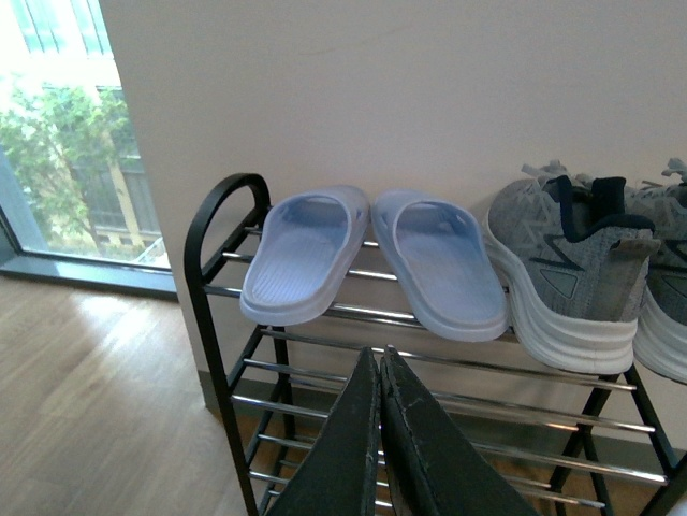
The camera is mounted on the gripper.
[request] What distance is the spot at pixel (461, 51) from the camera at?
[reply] approx. 0.452 m
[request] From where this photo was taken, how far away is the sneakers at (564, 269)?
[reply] approx. 0.298 m
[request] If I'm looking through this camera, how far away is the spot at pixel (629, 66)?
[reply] approx. 0.427 m
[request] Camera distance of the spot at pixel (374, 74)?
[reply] approx. 0.482 m
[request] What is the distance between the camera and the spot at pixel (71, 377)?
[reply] approx. 1.054 m
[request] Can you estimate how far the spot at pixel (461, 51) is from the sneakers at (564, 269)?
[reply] approx. 0.278 m
